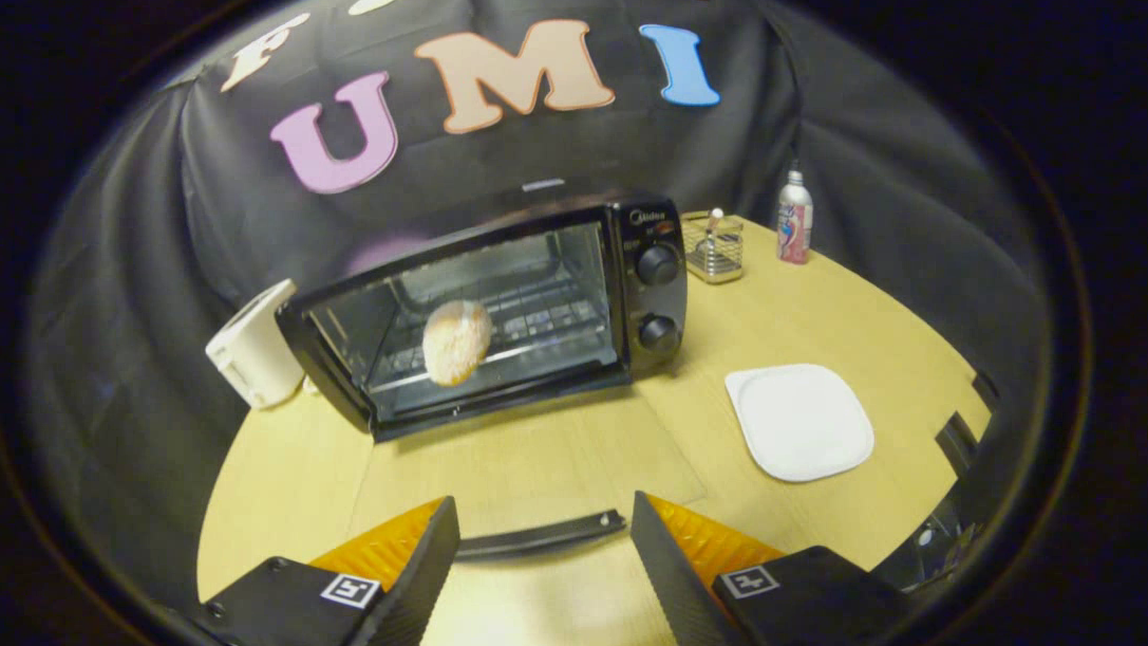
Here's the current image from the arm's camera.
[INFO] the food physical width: 5.5cm
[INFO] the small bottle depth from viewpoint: 41.5cm
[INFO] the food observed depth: 26.7cm
